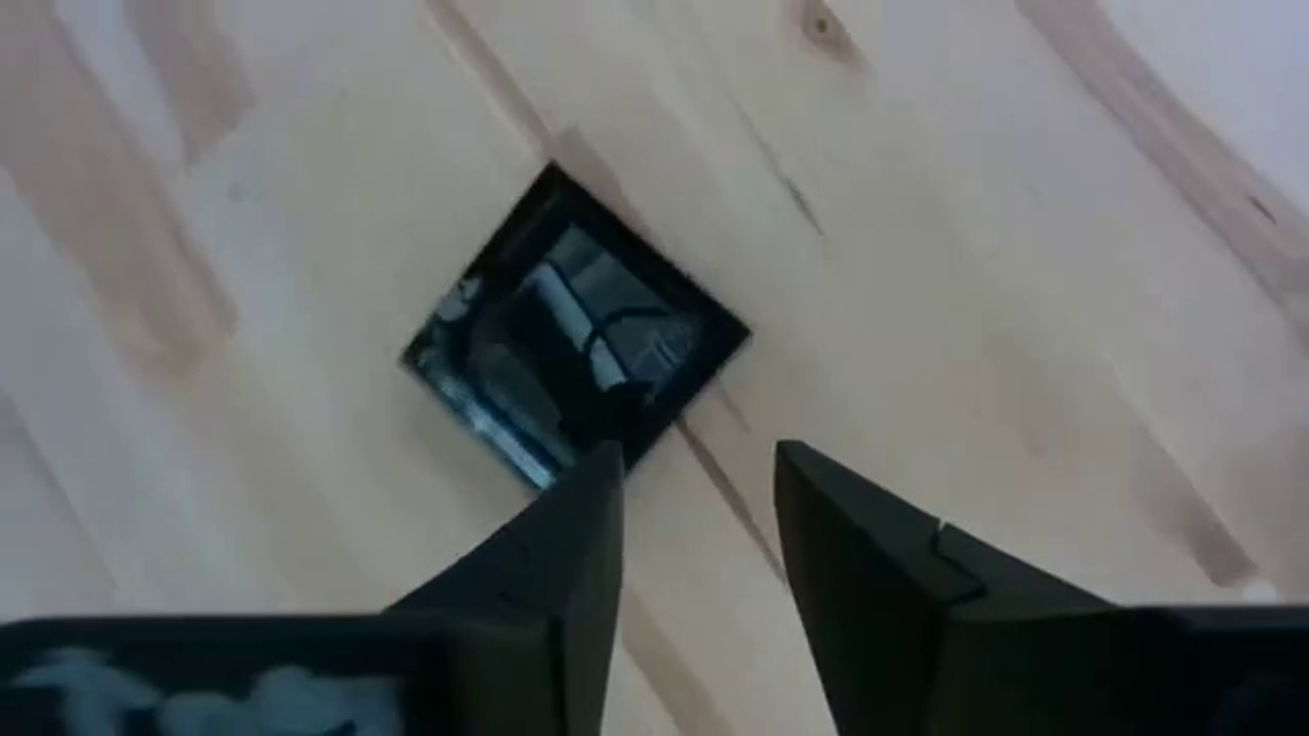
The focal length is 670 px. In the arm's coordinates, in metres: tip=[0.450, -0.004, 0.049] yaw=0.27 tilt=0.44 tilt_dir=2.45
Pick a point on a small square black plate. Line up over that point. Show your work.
Small square black plate: pixel (575, 352)
Going straight down, the gripper lands at: (754, 440)
Error right in the image ≈ -0.044 m
Error up in the image ≈ 0.021 m
Image right, in the arm's axes = (cos(yaw), sin(yaw)) = (cos(0.27), sin(0.27)) = (0.964, 0.267)
Image up, in the arm's axes = (-sin(yaw), cos(yaw)) = (-0.267, 0.964)
Move = error right × image right + error up × image up = -0.044 × (0.964, 0.267) + 0.021 × (-0.267, 0.964) = (-0.048, 0.008) m
Goal = tip + move = (0.450, -0.004) + (-0.048, 0.008) = (0.402, 0.004) m
Distance to move = √((-0.048)² + 0.008²) = 0.049 m
Lined up already (within 0.02 m)? 0.049 ≥ 0.02, so no
